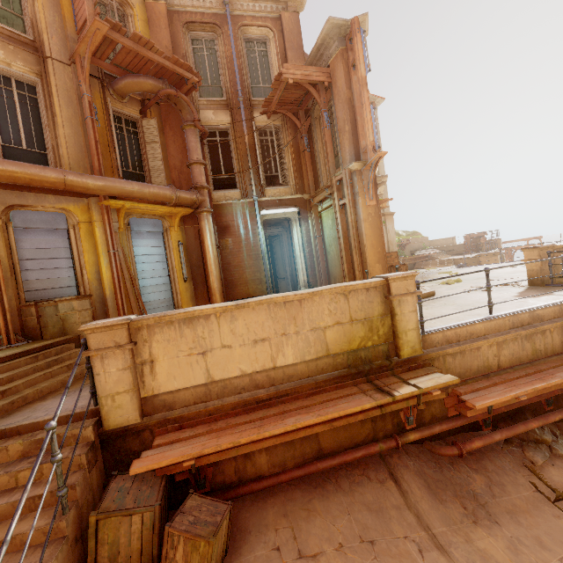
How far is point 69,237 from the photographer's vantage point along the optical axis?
8242 millimetres

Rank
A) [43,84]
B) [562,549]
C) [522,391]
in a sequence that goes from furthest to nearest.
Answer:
1. [43,84]
2. [522,391]
3. [562,549]

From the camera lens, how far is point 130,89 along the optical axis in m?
9.38

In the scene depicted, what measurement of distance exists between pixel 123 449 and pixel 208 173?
1028cm

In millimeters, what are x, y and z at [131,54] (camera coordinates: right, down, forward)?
(-4716, -7150, 8852)

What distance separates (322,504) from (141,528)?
2.35 meters

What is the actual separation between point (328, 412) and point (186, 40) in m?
14.5

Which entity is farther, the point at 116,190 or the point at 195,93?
the point at 195,93

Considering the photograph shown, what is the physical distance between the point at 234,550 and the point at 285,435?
4.67 ft

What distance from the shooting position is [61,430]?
12.2 ft

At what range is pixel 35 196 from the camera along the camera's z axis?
7.54m

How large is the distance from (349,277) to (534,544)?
7.45 m

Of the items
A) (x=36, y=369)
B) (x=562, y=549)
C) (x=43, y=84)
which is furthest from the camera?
(x=43, y=84)

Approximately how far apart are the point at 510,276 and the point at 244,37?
1505 cm

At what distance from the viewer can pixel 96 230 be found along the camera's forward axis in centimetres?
846

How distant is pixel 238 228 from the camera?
11.7 metres

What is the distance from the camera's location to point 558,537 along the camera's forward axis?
3.82 metres

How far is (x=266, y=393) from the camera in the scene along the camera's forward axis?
4387 mm

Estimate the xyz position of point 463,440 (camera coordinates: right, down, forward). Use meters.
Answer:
(3.33, 2.91, 5.16)

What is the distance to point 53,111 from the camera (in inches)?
322

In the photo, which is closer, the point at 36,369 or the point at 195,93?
the point at 36,369

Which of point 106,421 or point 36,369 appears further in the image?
point 36,369

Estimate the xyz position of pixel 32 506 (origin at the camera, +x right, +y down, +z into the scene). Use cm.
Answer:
(-272, 246, 309)
